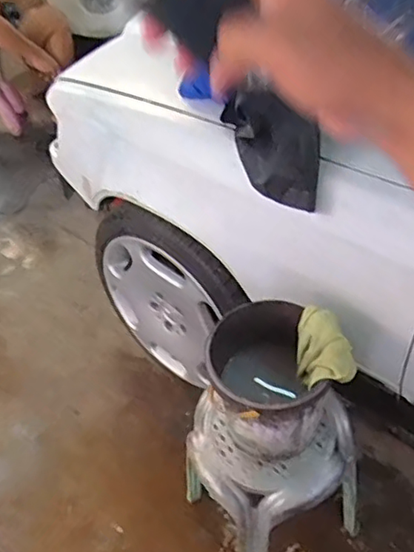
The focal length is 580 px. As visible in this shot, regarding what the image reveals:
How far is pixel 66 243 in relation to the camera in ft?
7.016

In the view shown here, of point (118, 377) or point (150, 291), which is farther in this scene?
point (118, 377)

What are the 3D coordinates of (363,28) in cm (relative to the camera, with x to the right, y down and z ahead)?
(7.8, -12.4, 28.4)

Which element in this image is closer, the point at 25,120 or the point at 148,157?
the point at 148,157

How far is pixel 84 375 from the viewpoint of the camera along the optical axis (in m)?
1.711

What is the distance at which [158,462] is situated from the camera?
1518 mm

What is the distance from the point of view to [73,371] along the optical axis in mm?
1730

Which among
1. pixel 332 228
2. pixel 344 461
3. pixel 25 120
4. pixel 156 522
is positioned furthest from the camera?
pixel 25 120

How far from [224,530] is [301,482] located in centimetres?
45.1

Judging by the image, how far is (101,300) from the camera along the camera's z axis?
6.210ft

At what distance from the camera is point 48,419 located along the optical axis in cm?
163.2

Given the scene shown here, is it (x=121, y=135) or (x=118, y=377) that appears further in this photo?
(x=118, y=377)

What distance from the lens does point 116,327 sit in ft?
5.982

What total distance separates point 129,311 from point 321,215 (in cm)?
79.1

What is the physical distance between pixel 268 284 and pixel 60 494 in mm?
792

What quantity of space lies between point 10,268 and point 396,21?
1.476 m

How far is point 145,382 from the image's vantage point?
1663 millimetres

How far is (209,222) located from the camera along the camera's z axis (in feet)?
3.982

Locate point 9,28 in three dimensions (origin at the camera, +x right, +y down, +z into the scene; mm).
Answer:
(-725, -915, 2170)

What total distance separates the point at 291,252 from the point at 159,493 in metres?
0.754

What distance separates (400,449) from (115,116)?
1.103 m

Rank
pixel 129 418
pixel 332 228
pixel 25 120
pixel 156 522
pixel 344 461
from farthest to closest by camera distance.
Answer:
pixel 25 120 → pixel 129 418 → pixel 156 522 → pixel 344 461 → pixel 332 228

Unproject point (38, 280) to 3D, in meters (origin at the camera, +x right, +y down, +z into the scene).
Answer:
(-0.569, 0.014, 1.988)
